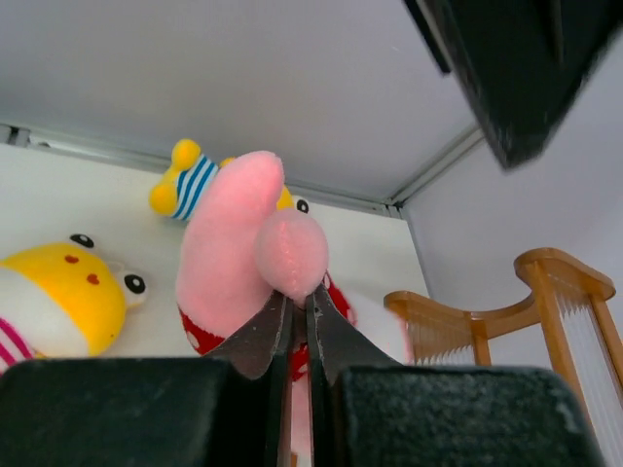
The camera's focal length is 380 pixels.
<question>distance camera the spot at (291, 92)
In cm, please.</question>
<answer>53.3 cm</answer>
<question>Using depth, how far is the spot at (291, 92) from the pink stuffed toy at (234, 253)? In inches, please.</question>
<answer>17.2 in</answer>
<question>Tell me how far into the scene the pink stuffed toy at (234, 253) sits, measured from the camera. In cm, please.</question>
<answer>15.0 cm</answer>
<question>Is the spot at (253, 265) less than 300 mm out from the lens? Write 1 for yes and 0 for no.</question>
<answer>1</answer>
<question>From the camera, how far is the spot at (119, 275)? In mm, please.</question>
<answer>384 mm</answer>
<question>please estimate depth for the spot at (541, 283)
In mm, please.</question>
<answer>309 mm</answer>
